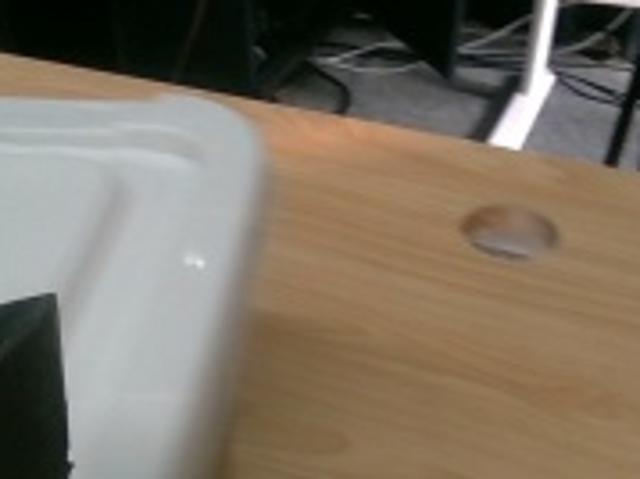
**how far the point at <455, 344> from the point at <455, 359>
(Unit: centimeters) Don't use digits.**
One centimetre

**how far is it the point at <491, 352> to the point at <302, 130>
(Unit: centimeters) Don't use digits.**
Twenty-two centimetres

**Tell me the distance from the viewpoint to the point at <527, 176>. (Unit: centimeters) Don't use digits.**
Forty-five centimetres

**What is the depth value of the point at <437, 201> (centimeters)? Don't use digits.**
Forty-four centimetres

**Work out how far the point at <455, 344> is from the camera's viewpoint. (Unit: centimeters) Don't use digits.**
Thirty-four centimetres

